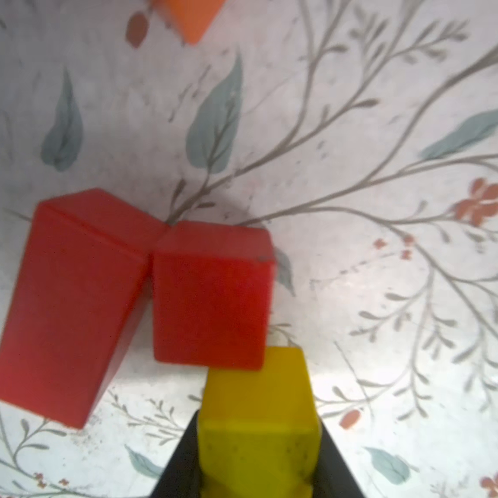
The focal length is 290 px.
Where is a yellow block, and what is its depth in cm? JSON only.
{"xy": [258, 414], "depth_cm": 7.2}
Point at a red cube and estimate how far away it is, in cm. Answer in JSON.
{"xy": [82, 290], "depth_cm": 7.0}
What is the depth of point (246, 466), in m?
0.071
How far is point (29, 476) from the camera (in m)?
0.125
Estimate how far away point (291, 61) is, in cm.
8.0
